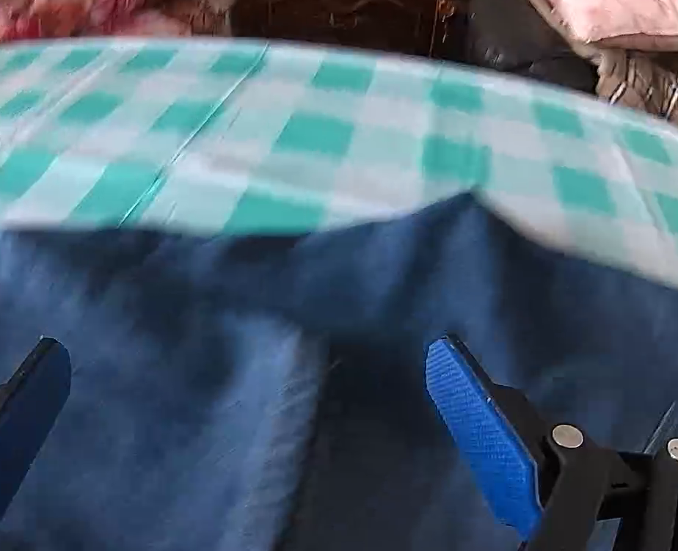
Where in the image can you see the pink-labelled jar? No pink-labelled jar in view, so I can't say.
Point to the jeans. x=138, y=318
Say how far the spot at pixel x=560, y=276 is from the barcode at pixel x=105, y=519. The camera can't see the barcode from here.
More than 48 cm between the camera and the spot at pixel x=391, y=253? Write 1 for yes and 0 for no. 0
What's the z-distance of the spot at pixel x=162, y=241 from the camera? 24.5 cm.
